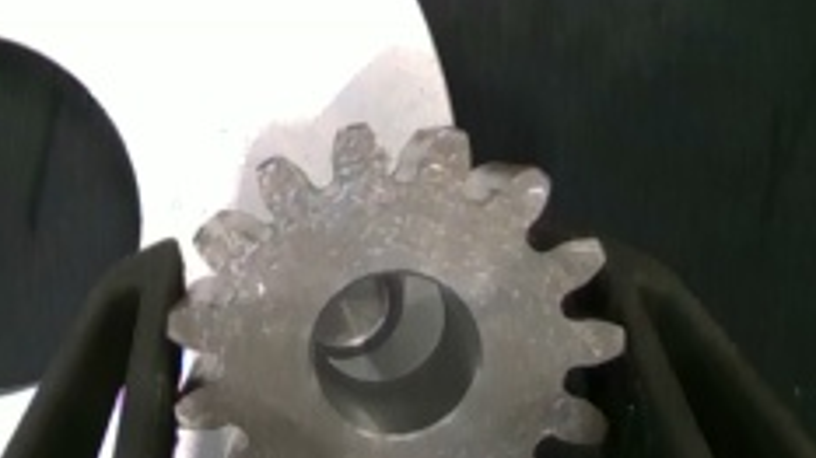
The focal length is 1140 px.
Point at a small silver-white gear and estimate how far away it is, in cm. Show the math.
Location: (320, 347)
Edge pixels: (186, 294), (561, 384)
Span in the image = √((561 - 186)² + (384 - 294)²) = 386 px
Real span ≈ 3.5 cm
Distance from the camera = focal length · real span / span in the image = 1140 · 3.5 / 386 = 10.3 cm
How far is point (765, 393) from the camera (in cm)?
9.4
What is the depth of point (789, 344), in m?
0.158
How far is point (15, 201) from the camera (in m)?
0.164
